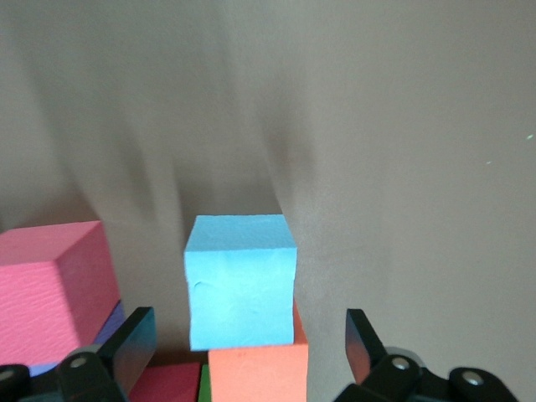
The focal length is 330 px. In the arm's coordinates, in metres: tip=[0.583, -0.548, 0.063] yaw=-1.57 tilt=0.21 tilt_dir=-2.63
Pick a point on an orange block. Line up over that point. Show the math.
Orange block: at (263, 373)
Where the gripper would land: (250, 327)
Gap right in the image ≈ 0.005 m
Gap up in the image ≈ -0.021 m
Image right, in the arm's axes = (cos(yaw), sin(yaw)) = (cos(-1.57), sin(-1.57)) = (0.001, -1.000)
Image up, in the arm's axes = (-sin(yaw), cos(yaw)) = (1.000, 0.001)
Move = gap right × image right + gap up × image up = 0.005 × (0.001, -1.000) + (-0.021) × (1.000, 0.001) = (-0.021, -0.005) m
Goal = tip + move = (0.583, -0.548) + (-0.021, -0.005) = (0.562, -0.553) m
Length of the move = √((-0.021)² + (-0.005)²) = 0.022 m
Lined up before the move (within 0.02 m)? 0.022 ≥ 0.02, so no
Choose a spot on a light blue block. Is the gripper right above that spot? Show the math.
Light blue block: at (240, 257)
Where the gripper would land: (250, 327)
Gap right in the image ≈ -0.003 m
Gap up in the image ≈ 0.044 m
Image right, in the arm's axes = (cos(yaw), sin(yaw)) = (cos(-1.57), sin(-1.57)) = (0.001, -1.000)
Image up, in the arm's axes = (-sin(yaw), cos(yaw)) = (1.000, 0.001)
Move = gap right × image right + gap up × image up = -0.003 × (0.001, -1.000) + 0.044 × (1.000, 0.001) = (0.044, 0.003) m
Goal = tip + move = (0.583, -0.548) + (0.044, 0.003) = (0.627, -0.545) m
Length of the move = √(0.044² + 0.003²) = 0.044 m
Lined up (within 0.02 m)? 0.044 ≥ 0.02, so no
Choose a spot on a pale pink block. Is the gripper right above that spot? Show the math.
Pale pink block: at (59, 284)
Where the gripper would land: (250, 327)
Gap right in the image ≈ -0.096 m
Gap up in the image ≈ 0.023 m
Image right, in the arm's axes = (cos(yaw), sin(yaw)) = (cos(-1.57), sin(-1.57)) = (0.001, -1.000)
Image up, in the arm's axes = (-sin(yaw), cos(yaw)) = (1.000, 0.001)
Move = gap right × image right + gap up × image up = -0.096 × (0.001, -1.000) + 0.023 × (1.000, 0.001) = (0.023, 0.096) m
Goal = tip + move = (0.583, -0.548) + (0.023, 0.096) = (0.606, -0.452) m
Length of the move = √(0.023² + 0.096²) = 0.099 m
Lined up (within 0.02 m)? 0.099 ≥ 0.02, so no
